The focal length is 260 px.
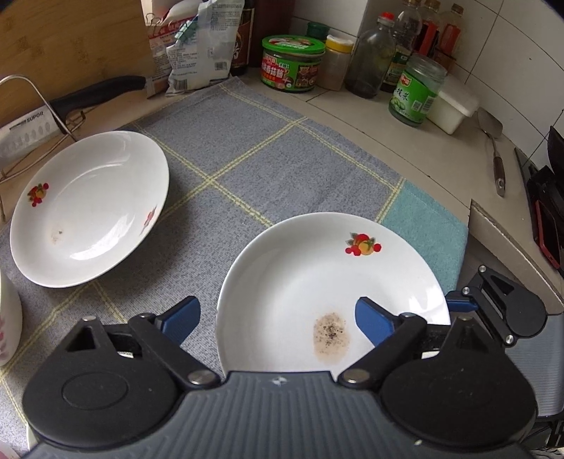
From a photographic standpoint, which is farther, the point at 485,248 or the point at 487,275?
the point at 485,248

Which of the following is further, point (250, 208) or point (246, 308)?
point (250, 208)

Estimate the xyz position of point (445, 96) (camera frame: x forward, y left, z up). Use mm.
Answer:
(361, -304, 257)

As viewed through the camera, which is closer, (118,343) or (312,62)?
(118,343)

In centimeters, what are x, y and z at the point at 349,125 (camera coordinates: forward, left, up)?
(35.2, -10.3, 16.3)

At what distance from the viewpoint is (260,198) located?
25.1cm

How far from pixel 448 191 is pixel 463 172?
92 mm

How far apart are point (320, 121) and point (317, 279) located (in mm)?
241

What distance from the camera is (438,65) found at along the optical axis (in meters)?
0.311

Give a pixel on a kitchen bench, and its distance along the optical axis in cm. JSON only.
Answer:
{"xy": [370, 117], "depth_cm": 38.0}

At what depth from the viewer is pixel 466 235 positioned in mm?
272

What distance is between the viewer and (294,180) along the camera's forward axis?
26.9cm

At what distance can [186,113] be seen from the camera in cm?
31.2

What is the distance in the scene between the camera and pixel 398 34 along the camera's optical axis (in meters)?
0.356

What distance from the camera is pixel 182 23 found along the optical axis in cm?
29.0

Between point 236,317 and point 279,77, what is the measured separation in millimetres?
358

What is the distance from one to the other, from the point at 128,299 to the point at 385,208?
10.37 inches

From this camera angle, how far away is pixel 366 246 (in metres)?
0.219
